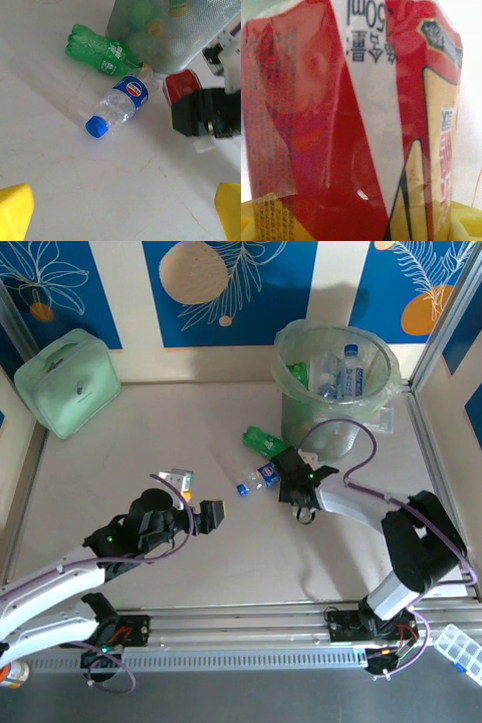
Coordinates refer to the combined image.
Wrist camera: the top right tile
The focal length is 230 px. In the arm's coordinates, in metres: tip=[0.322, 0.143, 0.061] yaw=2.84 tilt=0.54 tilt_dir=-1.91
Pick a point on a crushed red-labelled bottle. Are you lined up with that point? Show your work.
Crushed red-labelled bottle: pixel (351, 120)
Going straight down, the gripper lands at: (353, 206)
Error right in the picture ~ -0.002 m
Error up in the picture ~ 0.032 m
Picture right, in the arm's axes = (cos(yaw), sin(yaw)) = (cos(2.84), sin(2.84)) = (-0.955, 0.297)
Picture up, in the arm's axes = (-sin(yaw), cos(yaw)) = (-0.297, -0.955)
Move = error right * picture right + error up * picture up = -0.002 * (-0.955, 0.297) + 0.032 * (-0.297, -0.955) = (-0.008, -0.031) m
Target = tip + move = (0.322, 0.143) + (-0.008, -0.031) = (0.314, 0.112) m
Length of the move = sqrt((-0.008)**2 + (-0.031)**2) = 0.032 m
Lined up (within 0.02 m)? 0.032 >= 0.02, so no
